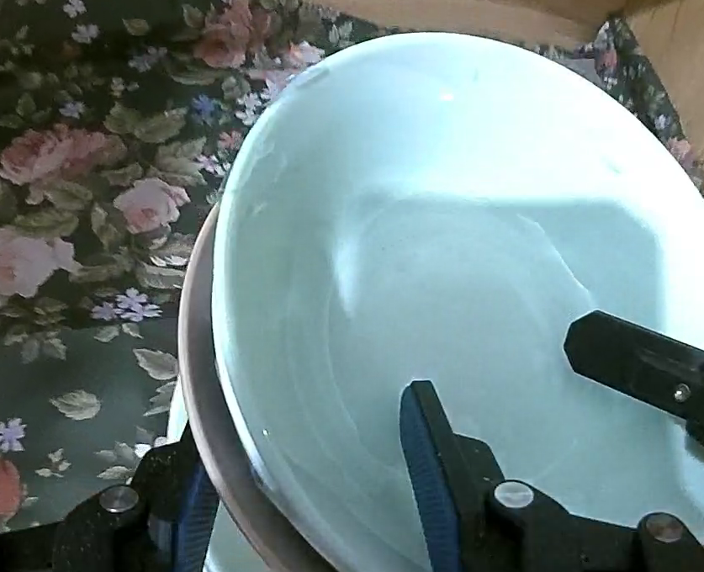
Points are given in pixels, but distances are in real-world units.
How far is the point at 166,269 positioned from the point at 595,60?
480 mm

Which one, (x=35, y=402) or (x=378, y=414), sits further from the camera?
(x=35, y=402)

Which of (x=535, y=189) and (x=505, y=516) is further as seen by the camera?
(x=535, y=189)

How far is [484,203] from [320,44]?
0.899 ft

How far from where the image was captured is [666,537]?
0.211 feet

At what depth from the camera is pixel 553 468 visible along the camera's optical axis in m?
0.13

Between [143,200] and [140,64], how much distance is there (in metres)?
0.12

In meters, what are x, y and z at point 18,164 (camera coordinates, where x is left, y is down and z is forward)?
(0.170, -0.061, 0.218)

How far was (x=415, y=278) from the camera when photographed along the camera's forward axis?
14.4 cm

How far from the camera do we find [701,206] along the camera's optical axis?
132mm

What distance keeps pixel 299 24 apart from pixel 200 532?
0.35 m

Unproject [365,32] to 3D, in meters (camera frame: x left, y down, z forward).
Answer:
(-0.014, -0.210, 0.392)

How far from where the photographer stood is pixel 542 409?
0.456 ft

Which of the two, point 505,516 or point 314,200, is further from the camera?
point 314,200

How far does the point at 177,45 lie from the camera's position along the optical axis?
284 millimetres

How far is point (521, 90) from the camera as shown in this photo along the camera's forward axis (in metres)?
0.14

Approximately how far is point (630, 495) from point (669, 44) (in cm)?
45.7

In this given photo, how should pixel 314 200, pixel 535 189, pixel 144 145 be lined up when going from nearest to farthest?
pixel 314 200, pixel 535 189, pixel 144 145

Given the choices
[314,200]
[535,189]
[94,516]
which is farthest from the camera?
[535,189]

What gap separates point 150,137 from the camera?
0.833 ft

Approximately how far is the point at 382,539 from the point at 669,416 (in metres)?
0.10

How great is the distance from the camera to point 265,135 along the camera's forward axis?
0.10 m

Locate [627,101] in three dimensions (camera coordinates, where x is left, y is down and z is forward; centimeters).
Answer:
(-28.6, -18.5, 45.1)
